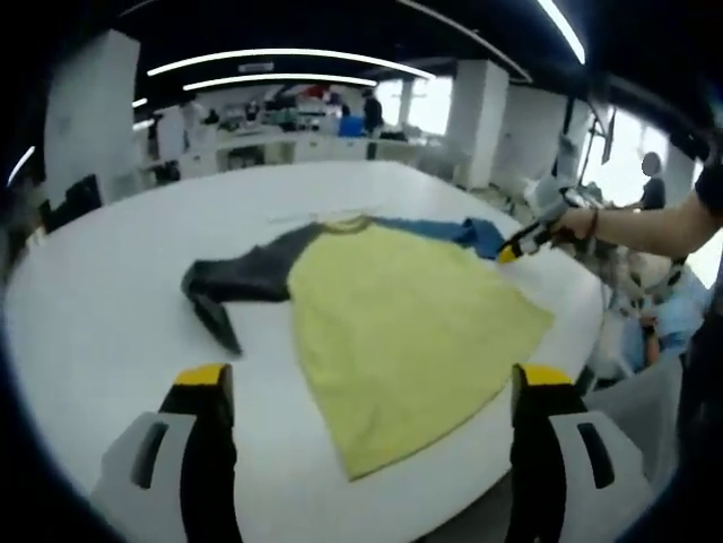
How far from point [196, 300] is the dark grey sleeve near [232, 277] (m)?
0.07
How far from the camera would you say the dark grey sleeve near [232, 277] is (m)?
0.30
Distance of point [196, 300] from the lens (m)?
0.24
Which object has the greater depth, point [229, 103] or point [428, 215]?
point [229, 103]
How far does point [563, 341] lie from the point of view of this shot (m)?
0.28
